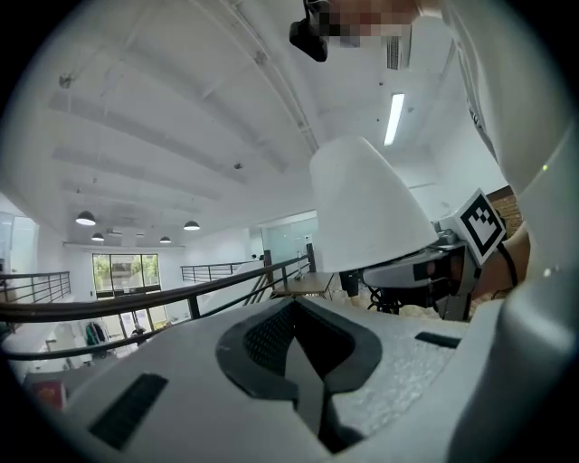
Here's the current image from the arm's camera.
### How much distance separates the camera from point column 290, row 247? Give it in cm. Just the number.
627.1

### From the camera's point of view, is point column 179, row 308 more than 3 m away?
Yes

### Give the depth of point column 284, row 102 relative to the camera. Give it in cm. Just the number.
183.2

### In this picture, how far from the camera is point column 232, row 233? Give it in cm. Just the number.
527.5

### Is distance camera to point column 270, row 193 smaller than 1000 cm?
Yes

